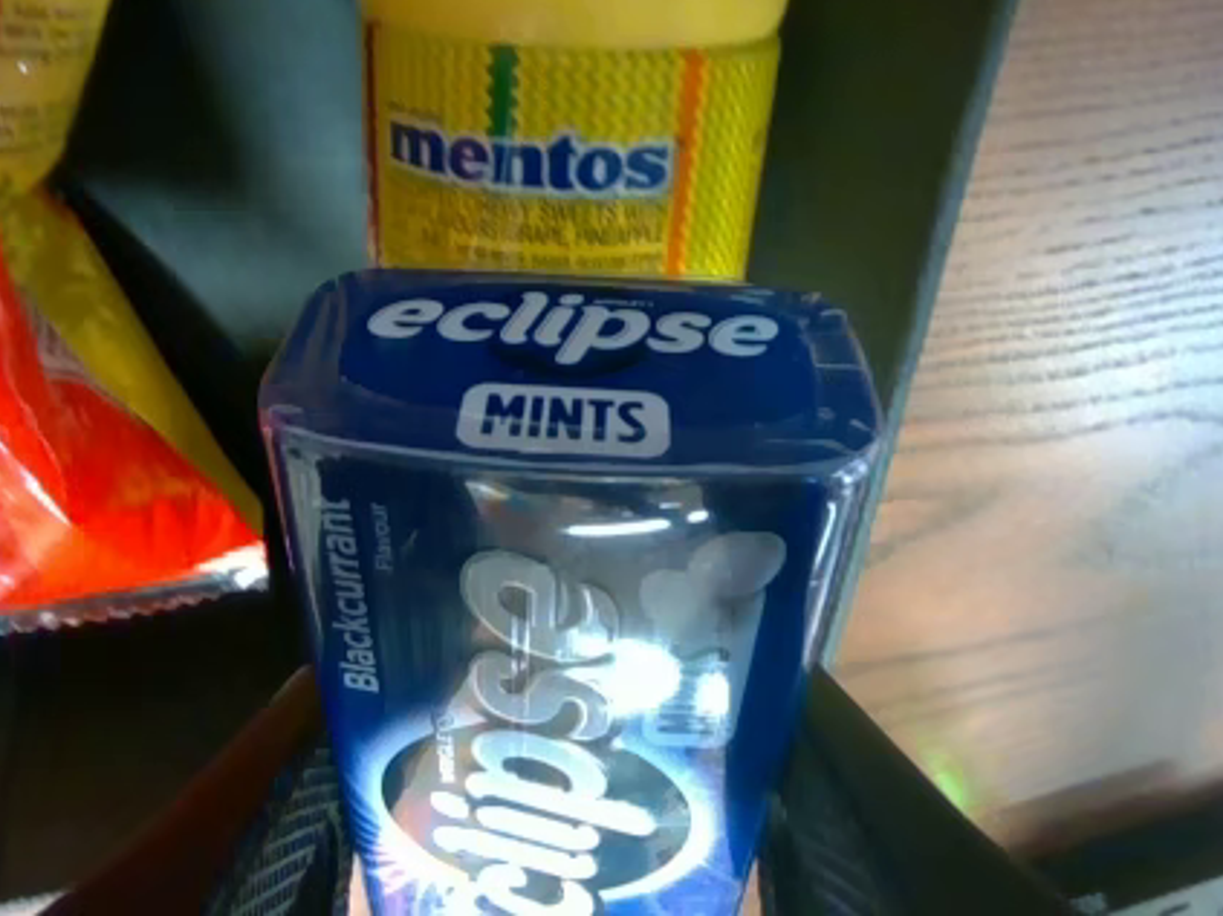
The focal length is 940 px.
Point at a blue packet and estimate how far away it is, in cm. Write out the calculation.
Pixel: (576, 449)
Edges: (302, 593), (831, 593)
Span in the image = 831 − 302 = 529 px
Actual span ≈ 3.7 cm
Depth = focal length × actual span / span in the image = 940 × 3.7 / 529 = 6.6 cm
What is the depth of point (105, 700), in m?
0.141
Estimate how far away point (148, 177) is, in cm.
15.3
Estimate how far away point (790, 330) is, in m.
0.068
